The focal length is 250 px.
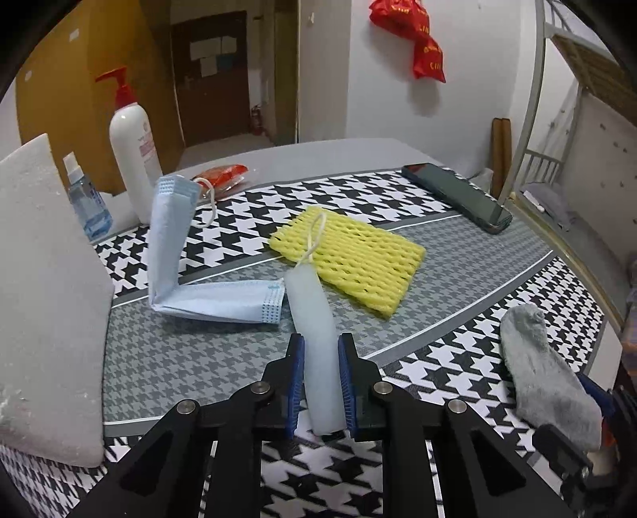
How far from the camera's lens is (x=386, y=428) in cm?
6.4

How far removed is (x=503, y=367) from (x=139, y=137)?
1.265ft

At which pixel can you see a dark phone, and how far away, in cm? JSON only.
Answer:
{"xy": [458, 195], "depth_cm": 26.8}

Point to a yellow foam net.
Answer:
(350, 259)

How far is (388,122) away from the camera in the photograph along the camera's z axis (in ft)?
3.74

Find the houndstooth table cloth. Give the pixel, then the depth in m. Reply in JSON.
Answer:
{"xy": [167, 359], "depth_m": 0.134}

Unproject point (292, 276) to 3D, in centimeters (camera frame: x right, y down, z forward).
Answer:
(-1.9, 0.0, 16.2)

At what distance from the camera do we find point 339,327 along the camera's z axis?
156 millimetres

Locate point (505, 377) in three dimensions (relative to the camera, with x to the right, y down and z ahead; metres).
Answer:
(0.128, 0.069, 0.124)

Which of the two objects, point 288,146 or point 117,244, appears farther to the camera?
point 288,146

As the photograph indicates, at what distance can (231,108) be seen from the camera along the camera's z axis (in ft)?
8.95

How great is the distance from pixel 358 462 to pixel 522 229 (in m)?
0.34

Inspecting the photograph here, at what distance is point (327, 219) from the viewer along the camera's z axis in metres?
0.21

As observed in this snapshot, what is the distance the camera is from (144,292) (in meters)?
0.17

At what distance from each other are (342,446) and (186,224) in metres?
0.17

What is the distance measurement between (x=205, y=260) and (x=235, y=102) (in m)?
3.68

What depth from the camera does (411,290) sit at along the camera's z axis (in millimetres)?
177

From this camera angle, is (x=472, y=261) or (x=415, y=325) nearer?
(x=415, y=325)

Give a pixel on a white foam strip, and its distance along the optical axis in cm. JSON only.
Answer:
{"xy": [309, 303], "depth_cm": 14.7}

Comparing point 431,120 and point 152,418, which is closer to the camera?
point 152,418

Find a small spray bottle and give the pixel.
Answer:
(86, 203)

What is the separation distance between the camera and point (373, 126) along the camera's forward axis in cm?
113.8

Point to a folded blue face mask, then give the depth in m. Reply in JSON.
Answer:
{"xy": [166, 250], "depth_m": 0.141}
